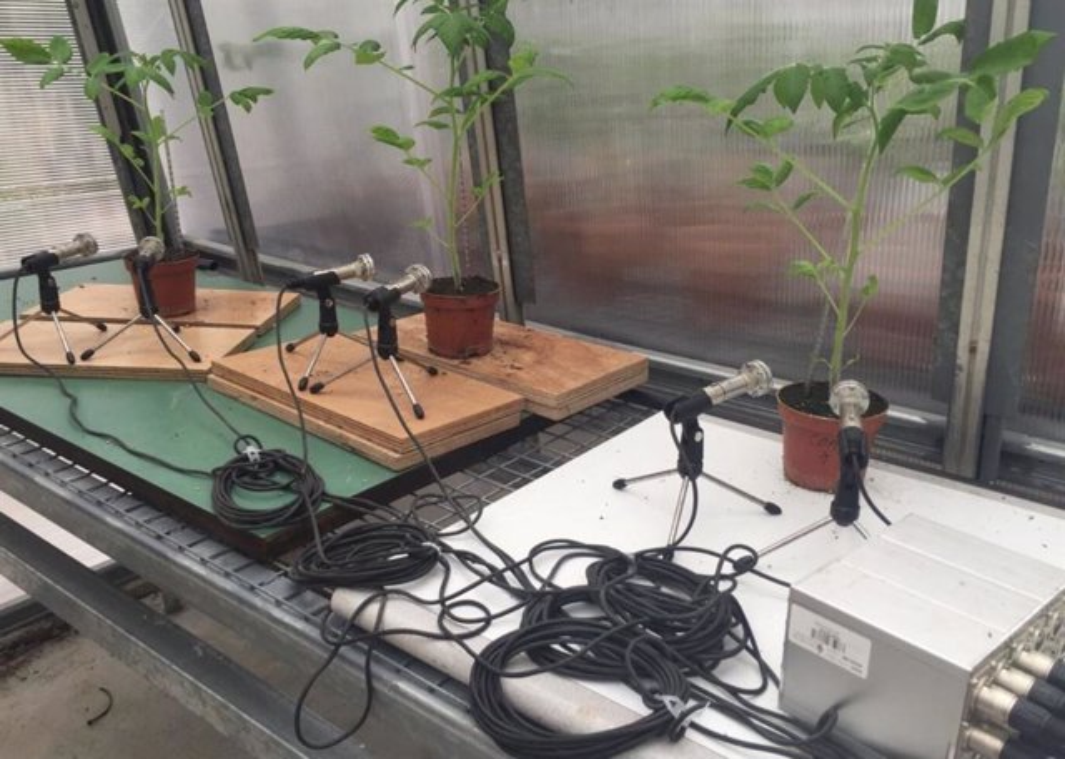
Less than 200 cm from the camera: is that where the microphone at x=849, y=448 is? yes
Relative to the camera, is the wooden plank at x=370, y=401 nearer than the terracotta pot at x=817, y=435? no
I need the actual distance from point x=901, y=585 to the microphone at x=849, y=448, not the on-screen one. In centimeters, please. about 19.6 cm
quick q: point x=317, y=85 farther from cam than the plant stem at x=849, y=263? yes
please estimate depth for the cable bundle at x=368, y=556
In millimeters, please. about 1168 mm
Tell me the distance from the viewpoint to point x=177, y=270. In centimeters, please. about 184.0 cm
